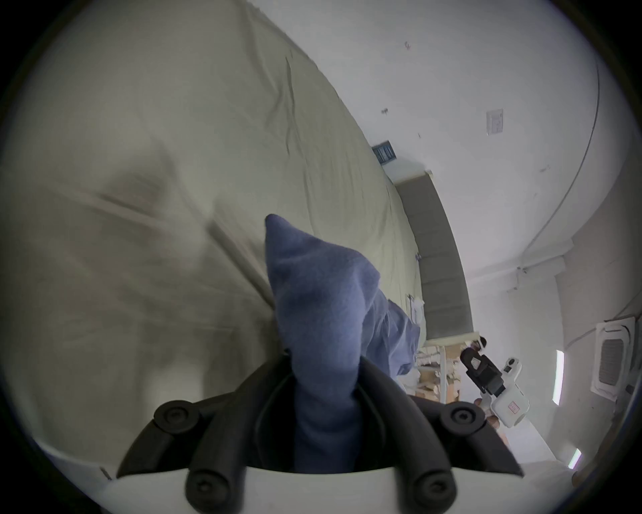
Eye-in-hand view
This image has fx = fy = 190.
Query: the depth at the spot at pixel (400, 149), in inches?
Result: 43.2 inches
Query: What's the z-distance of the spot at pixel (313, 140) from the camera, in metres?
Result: 0.343 metres
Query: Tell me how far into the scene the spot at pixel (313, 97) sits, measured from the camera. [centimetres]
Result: 42.5 centimetres
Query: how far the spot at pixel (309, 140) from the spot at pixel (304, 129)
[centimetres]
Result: 2.7 centimetres
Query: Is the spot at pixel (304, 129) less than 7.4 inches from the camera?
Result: No
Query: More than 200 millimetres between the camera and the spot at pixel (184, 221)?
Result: No
